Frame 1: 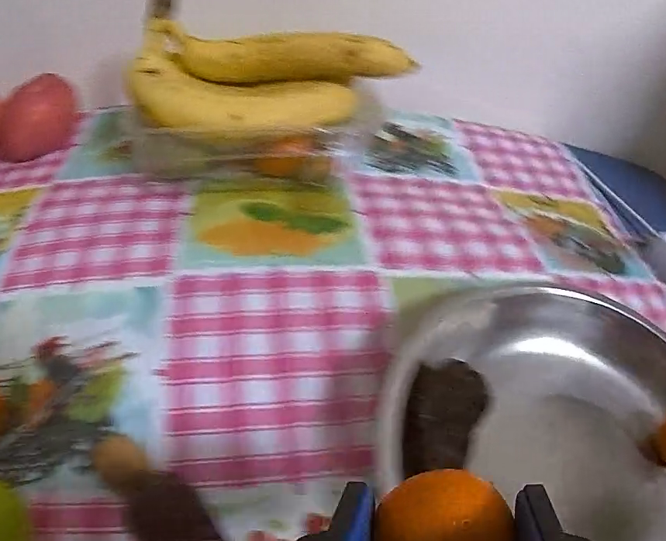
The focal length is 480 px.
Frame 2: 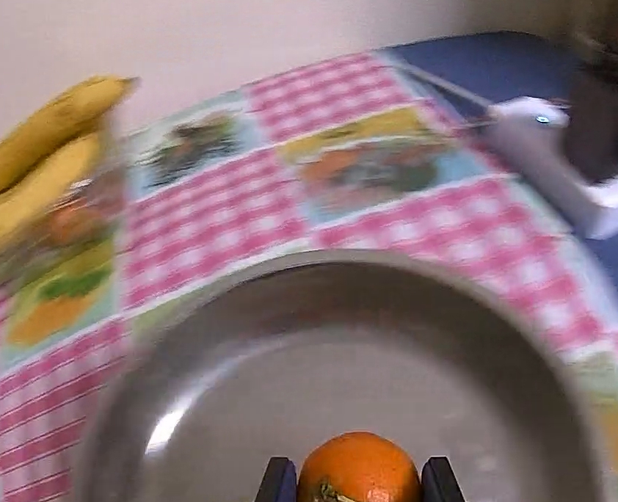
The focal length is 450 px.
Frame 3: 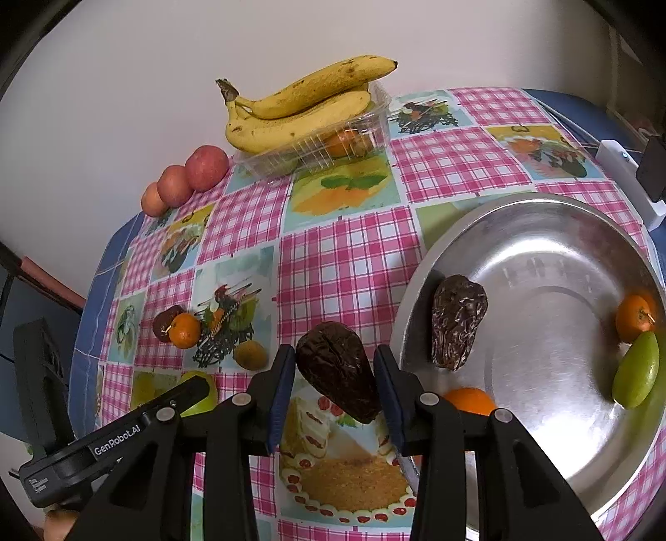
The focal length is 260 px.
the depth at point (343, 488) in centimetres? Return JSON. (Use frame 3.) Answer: {"result_cm": 13.0}
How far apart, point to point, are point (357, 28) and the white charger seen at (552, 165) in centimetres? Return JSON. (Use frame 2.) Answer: {"result_cm": 26.5}
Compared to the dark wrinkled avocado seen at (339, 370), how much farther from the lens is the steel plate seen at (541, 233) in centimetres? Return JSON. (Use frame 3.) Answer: {"result_cm": 3.5}
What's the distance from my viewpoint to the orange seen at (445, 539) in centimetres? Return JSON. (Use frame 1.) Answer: {"result_cm": 9.3}
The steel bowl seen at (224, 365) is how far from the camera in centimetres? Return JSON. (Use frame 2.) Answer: {"result_cm": 21.7}
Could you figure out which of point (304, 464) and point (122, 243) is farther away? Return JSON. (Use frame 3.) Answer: {"result": "point (122, 243)"}
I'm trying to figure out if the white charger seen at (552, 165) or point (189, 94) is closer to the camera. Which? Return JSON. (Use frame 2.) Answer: {"result": "white charger seen at (552, 165)"}
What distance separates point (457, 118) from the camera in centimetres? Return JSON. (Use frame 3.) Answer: {"result_cm": 24.1}
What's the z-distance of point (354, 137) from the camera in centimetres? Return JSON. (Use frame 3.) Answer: {"result_cm": 23.4}
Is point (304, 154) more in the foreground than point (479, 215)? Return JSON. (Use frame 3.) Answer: {"result": false}
